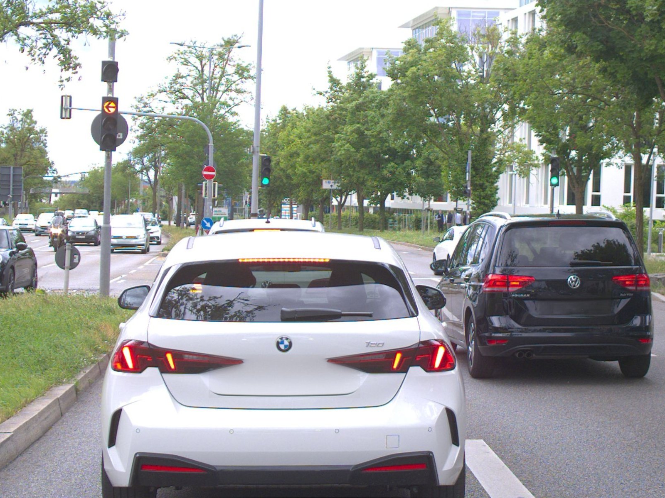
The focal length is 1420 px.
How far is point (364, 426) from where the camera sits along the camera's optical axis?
6.49 meters

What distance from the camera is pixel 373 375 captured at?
6.49 m

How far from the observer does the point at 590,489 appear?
8277mm

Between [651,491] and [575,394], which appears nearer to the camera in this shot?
[651,491]

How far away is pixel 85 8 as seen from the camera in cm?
1536

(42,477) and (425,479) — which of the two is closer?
(425,479)

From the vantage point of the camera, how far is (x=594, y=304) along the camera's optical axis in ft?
41.7

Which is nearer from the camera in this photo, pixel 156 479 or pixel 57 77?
pixel 156 479

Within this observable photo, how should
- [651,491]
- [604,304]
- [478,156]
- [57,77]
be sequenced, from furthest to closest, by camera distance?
[478,156]
[57,77]
[604,304]
[651,491]

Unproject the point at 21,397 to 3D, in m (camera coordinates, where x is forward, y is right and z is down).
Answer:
(10.34, -2.26, 1.08)

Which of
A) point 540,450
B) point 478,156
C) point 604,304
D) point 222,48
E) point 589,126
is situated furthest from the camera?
point 222,48

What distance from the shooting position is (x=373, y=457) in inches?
255

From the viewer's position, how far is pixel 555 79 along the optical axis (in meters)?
38.7

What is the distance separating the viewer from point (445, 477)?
647 centimetres

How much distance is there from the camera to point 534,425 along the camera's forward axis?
11.0m

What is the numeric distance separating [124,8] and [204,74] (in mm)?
64282

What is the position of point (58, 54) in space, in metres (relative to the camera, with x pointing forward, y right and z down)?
(15.25, -2.94, -2.08)

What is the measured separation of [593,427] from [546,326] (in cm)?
193

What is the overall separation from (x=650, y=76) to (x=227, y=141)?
3645cm

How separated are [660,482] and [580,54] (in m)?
26.0

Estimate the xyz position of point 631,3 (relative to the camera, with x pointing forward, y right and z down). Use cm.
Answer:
(3357, 704, -575)

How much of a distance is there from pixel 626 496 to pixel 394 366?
92.2 inches

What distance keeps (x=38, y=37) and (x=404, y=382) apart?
1094 centimetres
